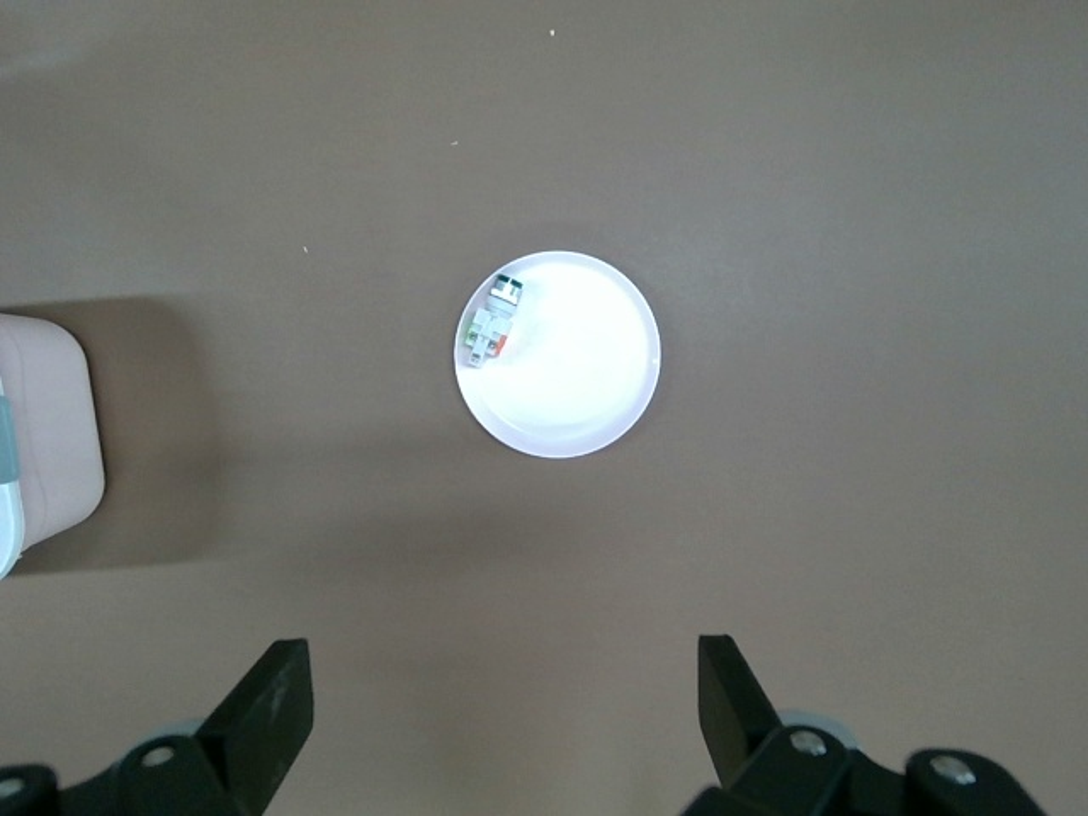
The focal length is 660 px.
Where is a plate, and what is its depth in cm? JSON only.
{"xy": [572, 381], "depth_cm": 60.6}
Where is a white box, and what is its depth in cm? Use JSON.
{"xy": [58, 485], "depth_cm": 54.7}
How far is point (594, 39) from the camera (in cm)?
57.6
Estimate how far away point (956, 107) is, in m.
0.572
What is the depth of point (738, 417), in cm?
60.5
